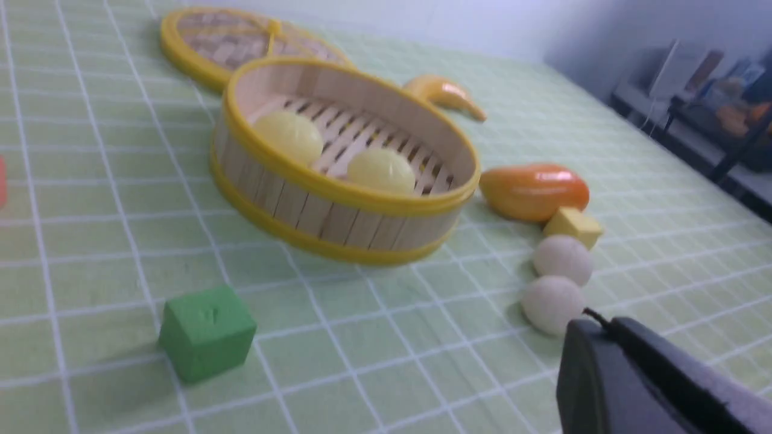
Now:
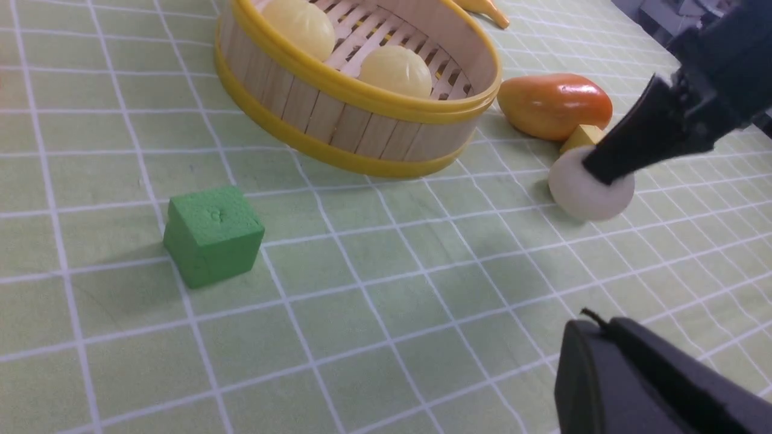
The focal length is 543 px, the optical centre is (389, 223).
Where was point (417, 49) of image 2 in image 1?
[401, 147]
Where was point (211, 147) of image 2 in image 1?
[206, 247]
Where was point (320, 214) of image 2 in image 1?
[311, 304]
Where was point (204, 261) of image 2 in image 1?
[197, 357]
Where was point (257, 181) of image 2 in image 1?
[249, 275]
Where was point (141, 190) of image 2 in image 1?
[138, 290]
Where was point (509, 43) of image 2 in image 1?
[486, 133]
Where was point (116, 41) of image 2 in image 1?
[116, 153]
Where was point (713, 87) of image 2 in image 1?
moved
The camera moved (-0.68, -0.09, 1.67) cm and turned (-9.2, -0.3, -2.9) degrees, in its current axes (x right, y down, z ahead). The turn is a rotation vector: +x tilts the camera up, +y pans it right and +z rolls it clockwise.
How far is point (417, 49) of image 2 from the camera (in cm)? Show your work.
Match in image 1: (401, 147)
Lens distortion: small
With the camera's turn undone = (401, 147) rotated by (9.2, 0.3, 2.9) degrees = (411, 56)
Parallax in y = 56 − 49 = 7 px, too small to triangulate
Depth ≈ 50.8 cm
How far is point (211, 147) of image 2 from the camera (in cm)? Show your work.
Match in image 1: (206, 247)
Lens distortion: small
With the camera's turn undone = (206, 247) rotated by (9.2, 0.3, 2.9) degrees = (209, 150)
Parallax in y = 150 − 147 = 3 px, too small to triangulate
Depth ≈ 36.8 cm
